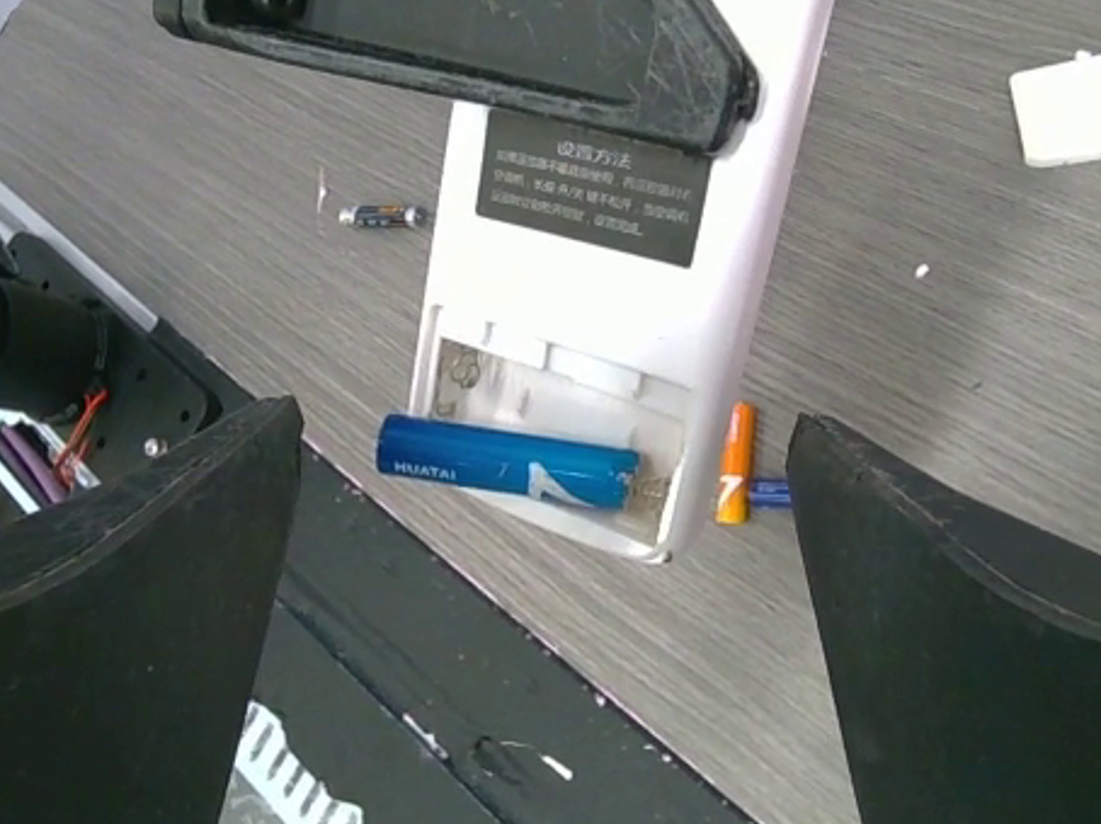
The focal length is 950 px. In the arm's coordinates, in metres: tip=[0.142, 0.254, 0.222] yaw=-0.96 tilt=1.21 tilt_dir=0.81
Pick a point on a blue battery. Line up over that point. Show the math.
Blue battery: at (568, 473)
Where the gripper would land: (556, 436)
Offset right in the picture: about 0.002 m
Offset up in the picture: about -0.006 m
Picture right, in the arm's axes = (cos(yaw), sin(yaw)) = (cos(-0.96), sin(-0.96)) = (0.574, -0.819)
Picture up, in the arm's axes = (-sin(yaw), cos(yaw)) = (0.819, 0.574)
Move = offset right * picture right + offset up * picture up = 0.002 * (0.574, -0.819) + (-0.006) * (0.819, 0.574) = (-0.004, -0.005) m
Target = tip + move = (0.142, 0.254) + (-0.004, -0.005) = (0.138, 0.249) m
Length of the move = sqrt((-0.004)^2 + (-0.005)^2) = 0.006 m
Lined up before moving (within 0.02 m)? 0.006 < 0.02, so yes
